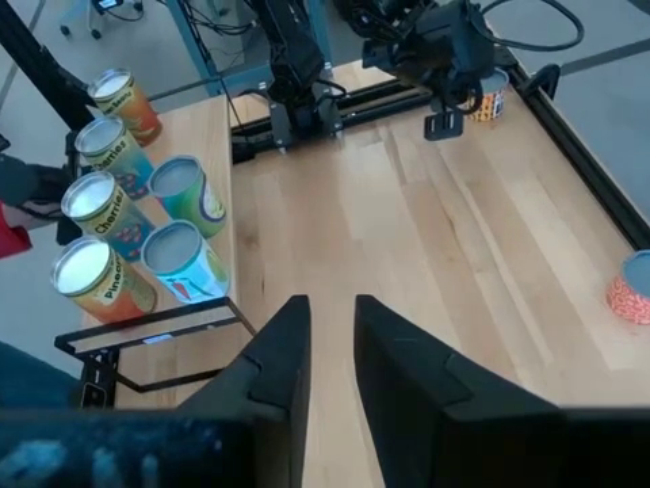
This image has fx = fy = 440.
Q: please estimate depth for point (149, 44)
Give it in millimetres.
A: The depth is 2891 millimetres.
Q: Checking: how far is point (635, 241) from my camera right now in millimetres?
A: It's about 579 millimetres away.
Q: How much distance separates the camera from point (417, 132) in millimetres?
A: That's 773 millimetres.
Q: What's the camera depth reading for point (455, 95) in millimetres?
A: 614 millimetres, roughly.
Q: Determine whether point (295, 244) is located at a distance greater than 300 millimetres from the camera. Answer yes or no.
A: Yes.
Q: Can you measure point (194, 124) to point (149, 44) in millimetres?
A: Just about 2710 millimetres.
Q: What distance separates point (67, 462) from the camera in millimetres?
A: Point (67, 462) sits about 33 millimetres away.
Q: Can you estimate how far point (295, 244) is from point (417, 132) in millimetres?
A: 296 millimetres or so.
